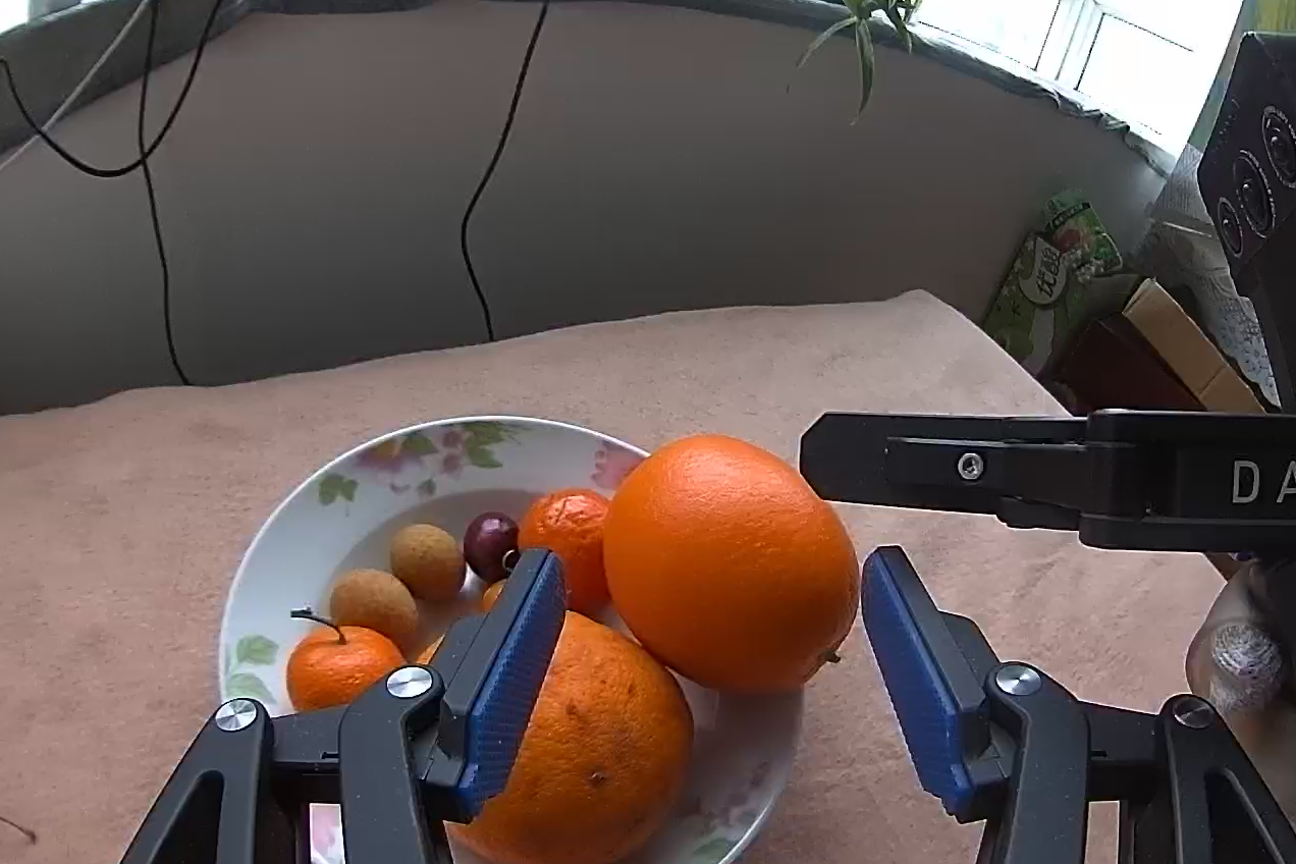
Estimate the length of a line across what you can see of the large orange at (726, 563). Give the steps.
Physical size ≈ 7.0 cm
Edge pixels: (626, 480), (832, 651)
Apparent size = sqrt((832 - 626)^2 + (651 - 480)^2) = 268 px
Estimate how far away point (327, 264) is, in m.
0.35
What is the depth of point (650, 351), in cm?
32.9
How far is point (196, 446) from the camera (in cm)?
20.5
